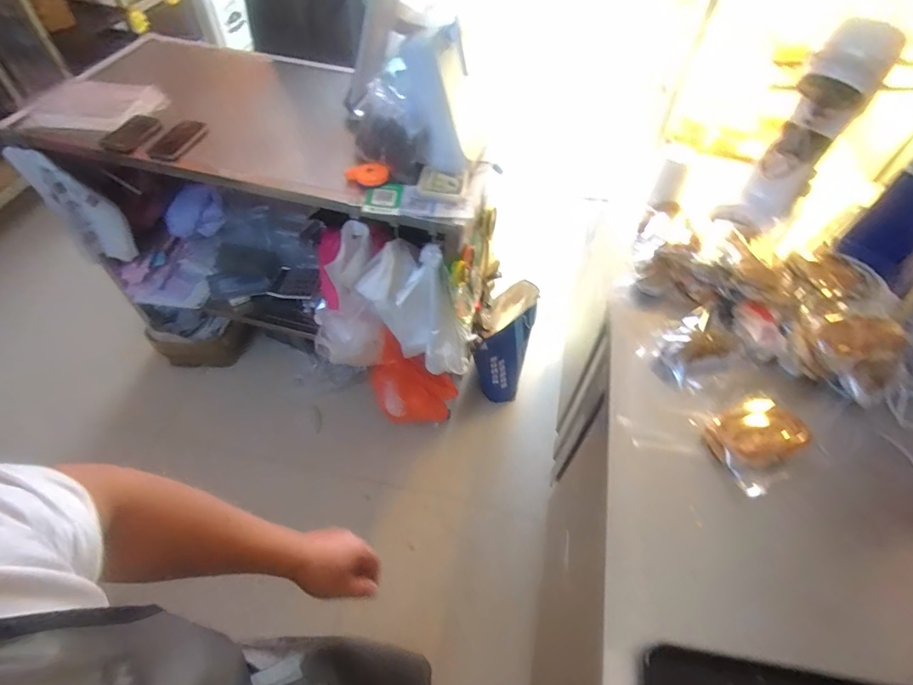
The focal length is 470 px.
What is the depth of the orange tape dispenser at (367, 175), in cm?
109.0
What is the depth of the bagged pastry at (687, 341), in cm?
89.3
